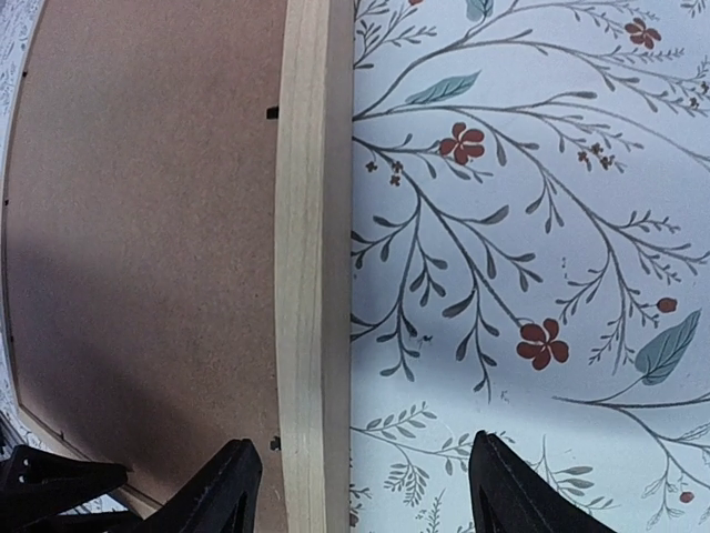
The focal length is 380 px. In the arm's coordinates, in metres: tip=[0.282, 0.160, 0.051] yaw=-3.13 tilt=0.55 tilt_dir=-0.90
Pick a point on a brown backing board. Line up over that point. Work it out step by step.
Brown backing board: at (139, 228)
Where the gripper would land: (404, 400)
Gap right in the image ≈ -0.125 m
Gap up in the image ≈ 0.072 m
Image right, in the arm's axes = (cos(yaw), sin(yaw)) = (cos(-3.13), sin(-3.13)) = (-1.000, -0.012)
Image up, in the arm's axes = (-sin(yaw), cos(yaw)) = (0.012, -1.000)
Move = gap right × image right + gap up × image up = -0.125 × (-1.000, -0.012) + 0.072 × (0.012, -1.000) = (0.126, -0.070) m
New position = tip + move = (0.282, 0.160) + (0.126, -0.070) = (0.408, 0.090) m
Length of the move = √(0.126² + (-0.070)²) = 0.144 m
Lined up to begin with (within 0.02 m)? 0.144 ≥ 0.02, so no
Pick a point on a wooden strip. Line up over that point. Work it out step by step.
Wooden strip: at (314, 174)
Where the gripper would land: (404, 400)
Gap right in the image ≈ -0.022 m
Gap up in the image ≈ 0.081 m
Image right, in the arm's axes = (cos(yaw), sin(yaw)) = (cos(-3.13), sin(-3.13)) = (-1.000, -0.012)
Image up, in the arm's axes = (-sin(yaw), cos(yaw)) = (0.012, -1.000)
Move = gap right × image right + gap up × image up = -0.022 × (-1.000, -0.012) + 0.081 × (0.012, -1.000) = (0.023, -0.081) m
New position = tip + move = (0.282, 0.160) + (0.023, -0.081) = (0.305, 0.079) m
Length of the move = √(0.023² + (-0.081)²) = 0.084 m
Lined up to begin with (within 0.02 m)? 0.084 ≥ 0.02, so no
